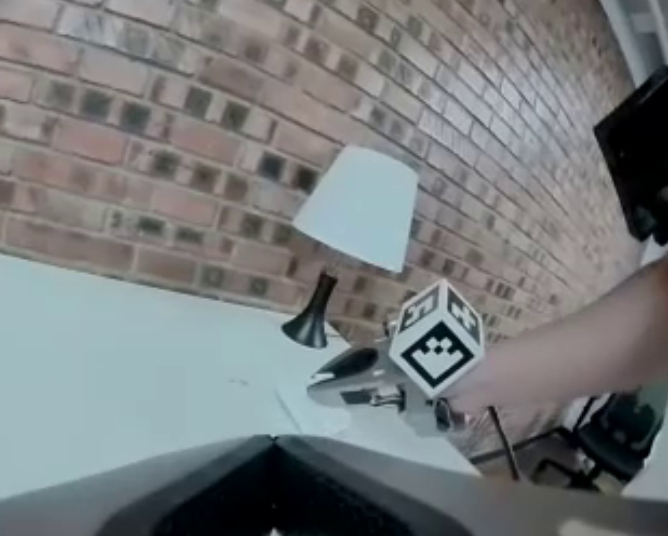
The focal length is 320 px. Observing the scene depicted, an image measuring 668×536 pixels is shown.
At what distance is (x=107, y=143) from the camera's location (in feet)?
1.412

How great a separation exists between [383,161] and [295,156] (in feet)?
0.592

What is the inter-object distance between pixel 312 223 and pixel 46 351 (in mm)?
420

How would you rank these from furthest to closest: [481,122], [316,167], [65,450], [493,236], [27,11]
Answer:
1. [493,236]
2. [481,122]
3. [316,167]
4. [27,11]
5. [65,450]

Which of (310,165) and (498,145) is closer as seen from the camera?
(310,165)

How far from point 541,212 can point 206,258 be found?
46.55 inches

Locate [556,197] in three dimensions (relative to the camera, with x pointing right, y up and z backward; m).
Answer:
(0.874, 0.268, -1.196)

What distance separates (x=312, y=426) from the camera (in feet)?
1.237

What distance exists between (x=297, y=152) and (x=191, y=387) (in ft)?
1.529

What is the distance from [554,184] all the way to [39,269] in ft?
5.097

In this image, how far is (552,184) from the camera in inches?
45.27

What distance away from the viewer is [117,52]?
1.285 feet

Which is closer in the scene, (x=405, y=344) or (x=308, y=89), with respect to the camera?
(x=405, y=344)

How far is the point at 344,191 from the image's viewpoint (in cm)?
53.0

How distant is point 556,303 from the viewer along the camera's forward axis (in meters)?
1.522

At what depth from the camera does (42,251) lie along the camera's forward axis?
42.1cm

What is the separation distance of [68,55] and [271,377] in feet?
1.962

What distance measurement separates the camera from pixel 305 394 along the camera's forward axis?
1.449 ft

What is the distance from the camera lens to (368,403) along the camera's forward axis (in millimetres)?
350

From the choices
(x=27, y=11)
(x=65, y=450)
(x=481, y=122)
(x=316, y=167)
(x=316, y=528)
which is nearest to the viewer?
(x=316, y=528)

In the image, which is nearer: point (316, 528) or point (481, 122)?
point (316, 528)

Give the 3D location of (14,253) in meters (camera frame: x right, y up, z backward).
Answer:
(-0.538, 0.026, -0.393)

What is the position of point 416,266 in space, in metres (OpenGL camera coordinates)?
(0.220, 0.003, -0.889)
